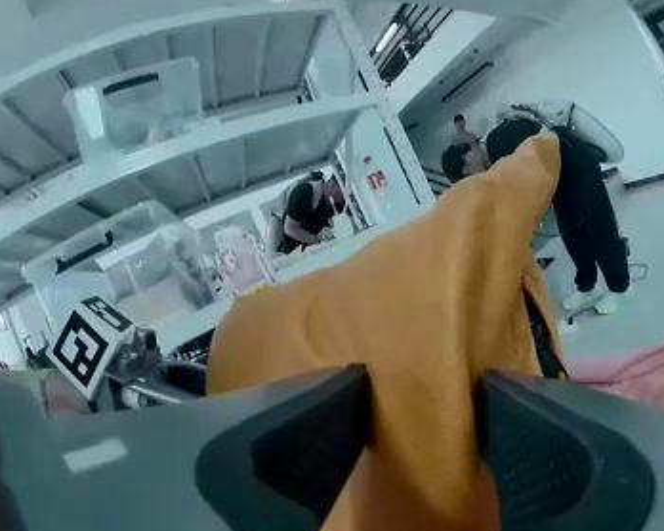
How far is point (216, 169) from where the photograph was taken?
3.235 feet

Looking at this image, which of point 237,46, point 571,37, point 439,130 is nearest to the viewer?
point 237,46

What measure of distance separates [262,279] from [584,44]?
443.7 centimetres

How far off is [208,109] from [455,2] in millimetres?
2380

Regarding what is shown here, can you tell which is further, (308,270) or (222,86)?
(222,86)

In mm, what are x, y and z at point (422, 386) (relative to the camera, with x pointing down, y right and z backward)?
(42, 29, -93)

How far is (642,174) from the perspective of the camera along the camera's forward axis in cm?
210.8

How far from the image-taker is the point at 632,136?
2027mm

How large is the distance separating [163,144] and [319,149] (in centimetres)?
69.4

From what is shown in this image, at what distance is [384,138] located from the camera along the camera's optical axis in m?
0.900

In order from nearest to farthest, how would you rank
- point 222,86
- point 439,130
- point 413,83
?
point 222,86, point 413,83, point 439,130

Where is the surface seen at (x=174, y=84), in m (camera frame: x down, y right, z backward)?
(-0.510, -0.509, -0.778)

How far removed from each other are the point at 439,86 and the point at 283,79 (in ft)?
12.336

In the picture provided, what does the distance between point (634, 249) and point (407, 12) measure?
437.7cm

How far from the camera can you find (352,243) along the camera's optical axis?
0.829 m

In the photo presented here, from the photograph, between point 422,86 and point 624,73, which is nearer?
point 624,73

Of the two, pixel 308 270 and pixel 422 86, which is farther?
pixel 422 86

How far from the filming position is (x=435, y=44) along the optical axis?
306.9cm

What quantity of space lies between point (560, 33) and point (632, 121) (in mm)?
1567

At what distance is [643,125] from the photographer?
1845 millimetres

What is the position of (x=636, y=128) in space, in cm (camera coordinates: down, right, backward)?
(-161.9, 358.1, -194.8)

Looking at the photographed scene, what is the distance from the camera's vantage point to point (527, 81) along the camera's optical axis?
2911 mm

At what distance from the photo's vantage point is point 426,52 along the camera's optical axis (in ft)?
10.676
